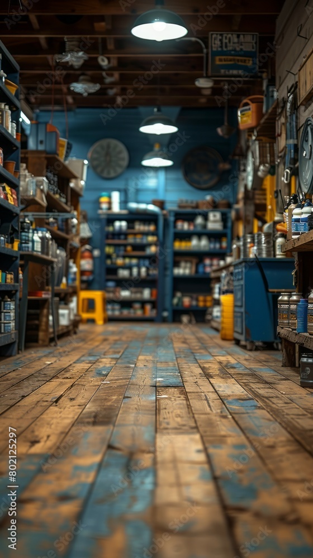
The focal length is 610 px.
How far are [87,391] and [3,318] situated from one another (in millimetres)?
2107

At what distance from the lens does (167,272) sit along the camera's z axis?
13.4 m

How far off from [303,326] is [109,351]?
2.65 meters

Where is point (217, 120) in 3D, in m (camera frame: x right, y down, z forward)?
(1.35, -3.50, 13.57)

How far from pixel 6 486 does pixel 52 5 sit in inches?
264

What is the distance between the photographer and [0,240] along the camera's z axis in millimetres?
5270

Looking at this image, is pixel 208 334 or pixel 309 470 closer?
pixel 309 470

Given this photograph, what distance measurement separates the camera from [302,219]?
13.9 feet

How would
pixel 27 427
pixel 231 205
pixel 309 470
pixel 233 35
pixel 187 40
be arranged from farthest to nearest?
pixel 231 205, pixel 187 40, pixel 233 35, pixel 27 427, pixel 309 470

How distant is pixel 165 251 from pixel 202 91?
3.57 m

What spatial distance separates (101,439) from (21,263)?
4.51m

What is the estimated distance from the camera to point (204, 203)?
12922 mm

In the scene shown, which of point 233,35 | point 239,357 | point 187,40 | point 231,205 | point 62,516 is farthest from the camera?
point 231,205

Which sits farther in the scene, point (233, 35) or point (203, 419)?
point (233, 35)

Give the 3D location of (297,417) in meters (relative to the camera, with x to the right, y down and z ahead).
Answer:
(0.67, 0.66, 2.91)

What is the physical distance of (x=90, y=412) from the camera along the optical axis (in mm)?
3016

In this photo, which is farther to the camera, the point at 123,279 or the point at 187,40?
the point at 123,279

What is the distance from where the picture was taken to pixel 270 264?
6.45 meters

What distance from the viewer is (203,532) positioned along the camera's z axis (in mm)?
1541

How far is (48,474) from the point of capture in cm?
203

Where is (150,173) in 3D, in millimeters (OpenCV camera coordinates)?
(-130, -2334, 13594)

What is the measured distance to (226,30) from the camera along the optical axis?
798 cm

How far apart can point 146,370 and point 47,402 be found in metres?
1.44
